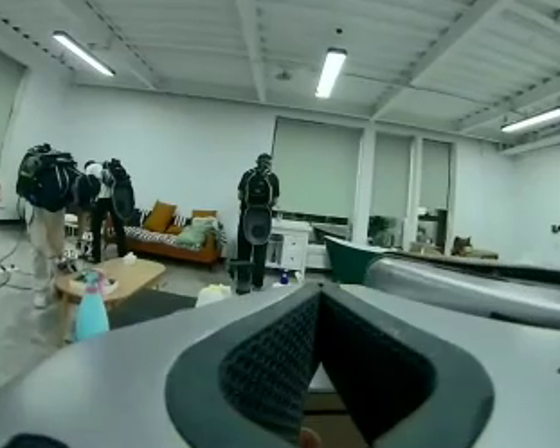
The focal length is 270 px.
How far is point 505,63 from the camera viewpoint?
2.049 metres

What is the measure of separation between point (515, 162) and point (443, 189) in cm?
177.6

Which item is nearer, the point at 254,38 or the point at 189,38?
the point at 254,38

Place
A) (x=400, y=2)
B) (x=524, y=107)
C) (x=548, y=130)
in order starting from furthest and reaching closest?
(x=548, y=130)
(x=524, y=107)
(x=400, y=2)

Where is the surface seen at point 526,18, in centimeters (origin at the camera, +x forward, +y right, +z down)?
(131.0, 210.8, -163.7)

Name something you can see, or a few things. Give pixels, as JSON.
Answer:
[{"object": "spray bottle", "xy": [90, 310]}]

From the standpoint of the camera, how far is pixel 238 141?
4461 mm

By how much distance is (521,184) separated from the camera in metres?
4.139

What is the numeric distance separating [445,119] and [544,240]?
2.917m

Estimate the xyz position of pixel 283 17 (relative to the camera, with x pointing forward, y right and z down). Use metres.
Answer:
(2.130, -0.011, -1.974)

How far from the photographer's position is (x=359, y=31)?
2145 mm

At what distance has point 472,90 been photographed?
2.819 m

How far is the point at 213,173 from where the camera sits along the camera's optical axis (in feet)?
14.768

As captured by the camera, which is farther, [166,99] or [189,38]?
[166,99]

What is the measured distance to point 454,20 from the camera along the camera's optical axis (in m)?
1.644

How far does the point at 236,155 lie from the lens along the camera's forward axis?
4481 mm

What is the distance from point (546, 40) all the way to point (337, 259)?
375.5 centimetres

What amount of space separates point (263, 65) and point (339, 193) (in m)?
2.467
